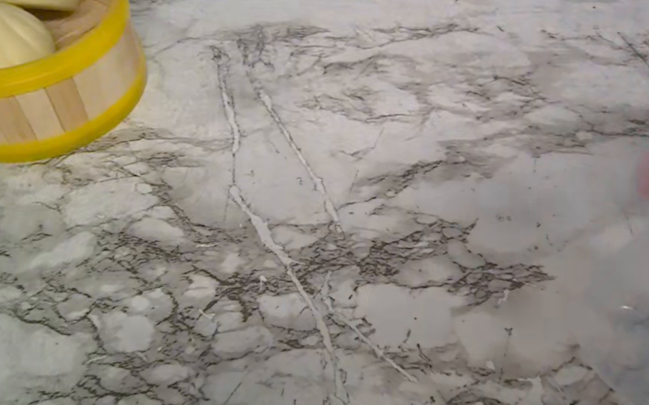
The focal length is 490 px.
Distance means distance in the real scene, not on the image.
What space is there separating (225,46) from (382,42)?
0.436ft

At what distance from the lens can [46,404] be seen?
230mm

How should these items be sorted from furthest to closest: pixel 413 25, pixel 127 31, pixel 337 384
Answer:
pixel 413 25 > pixel 127 31 > pixel 337 384

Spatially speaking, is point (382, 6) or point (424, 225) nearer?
point (424, 225)

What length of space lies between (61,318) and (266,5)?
1.009 ft

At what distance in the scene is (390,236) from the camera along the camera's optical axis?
0.31m

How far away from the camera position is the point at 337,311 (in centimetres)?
27.4

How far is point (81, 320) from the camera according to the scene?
25.7 centimetres

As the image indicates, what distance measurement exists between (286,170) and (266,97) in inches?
2.81

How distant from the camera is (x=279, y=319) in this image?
10.54 inches

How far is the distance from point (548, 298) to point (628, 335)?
0.148 ft

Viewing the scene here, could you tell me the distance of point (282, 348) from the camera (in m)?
0.26

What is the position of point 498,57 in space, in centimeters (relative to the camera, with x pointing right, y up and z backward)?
(14.6, 11.3, -42.7)

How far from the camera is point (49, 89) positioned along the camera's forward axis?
0.30 metres

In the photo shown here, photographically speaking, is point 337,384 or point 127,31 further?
point 127,31

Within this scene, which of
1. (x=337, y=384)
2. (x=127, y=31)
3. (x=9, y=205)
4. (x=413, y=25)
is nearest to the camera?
(x=337, y=384)

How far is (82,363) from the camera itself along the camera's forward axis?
0.24m

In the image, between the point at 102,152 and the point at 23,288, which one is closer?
the point at 23,288

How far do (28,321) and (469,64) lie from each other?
366 mm

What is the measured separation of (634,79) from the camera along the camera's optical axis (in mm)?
425

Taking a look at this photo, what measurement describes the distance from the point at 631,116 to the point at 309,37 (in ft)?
0.86

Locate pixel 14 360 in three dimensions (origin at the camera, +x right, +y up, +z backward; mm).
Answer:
(-160, -77, -241)

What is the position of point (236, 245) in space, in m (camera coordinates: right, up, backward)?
(-0.054, -0.026, -0.293)
